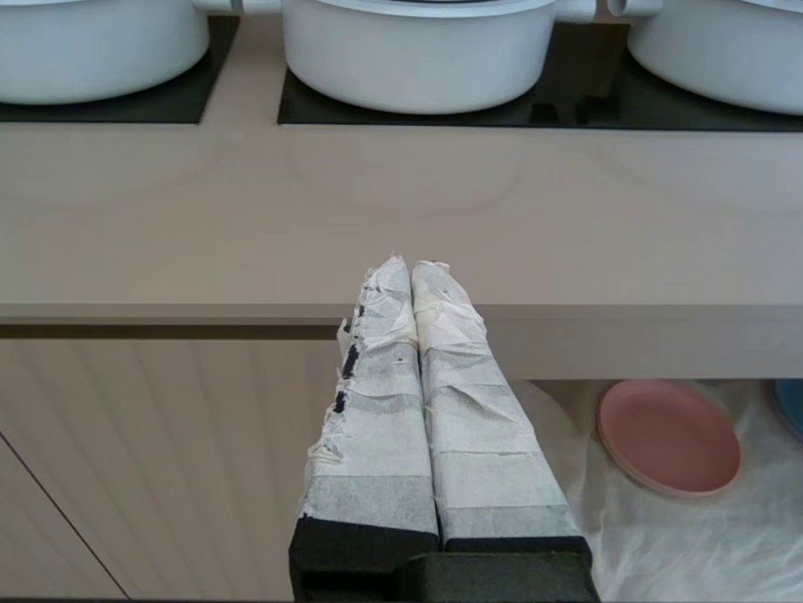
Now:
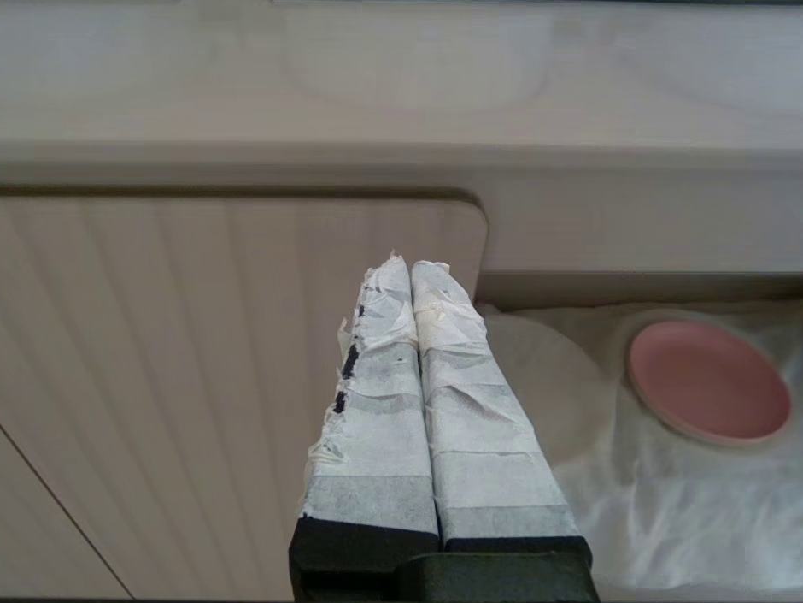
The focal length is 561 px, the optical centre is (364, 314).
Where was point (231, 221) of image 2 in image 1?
[252, 354]
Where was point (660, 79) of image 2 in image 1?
[607, 222]
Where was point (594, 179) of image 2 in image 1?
[546, 322]
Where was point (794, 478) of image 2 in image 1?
[742, 525]
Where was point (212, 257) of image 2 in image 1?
[236, 377]
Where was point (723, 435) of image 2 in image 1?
[679, 487]
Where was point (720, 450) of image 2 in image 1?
[677, 500]
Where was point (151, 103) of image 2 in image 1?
[187, 256]
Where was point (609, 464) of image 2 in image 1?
[578, 512]
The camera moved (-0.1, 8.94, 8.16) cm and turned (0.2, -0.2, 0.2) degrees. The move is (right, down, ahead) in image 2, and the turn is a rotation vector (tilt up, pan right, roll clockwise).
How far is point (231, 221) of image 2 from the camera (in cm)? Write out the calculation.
In image 1: (252, 354)
Lens distortion: small
Corrected for the turn = (252, 354) rotated by (-0.2, 0.2, -0.2) degrees = (254, 356)
Disparity in y = 356 - 221 = 135 px
Pixels from centre = 356 - 314 = 42 px
Depth = (focal length × move down - pixels from centre × move ahead) / disparity = (561 × 8.94 - 42 × 8.16) / 135 = (5015.34 - 342.72) / 135 = 4672.62 / 135 = 34.6 cm
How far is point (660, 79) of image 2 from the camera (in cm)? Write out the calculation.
In image 1: (607, 222)
Lens distortion: small
Corrected for the turn = (607, 222) rotated by (-0.2, 0.2, -0.2) degrees = (609, 223)
Disparity in y = 223 - 79 = 144 px
Pixels from centre = 223 - 314 = -91 px
Depth = (focal length × move down - pixels from centre × move ahead) / disparity = (561 × 8.94 - (-91) × 8.16) / 144 = (5015.34 - (-742.56)) / 144 = 5757.9 / 144 = 40.0 cm
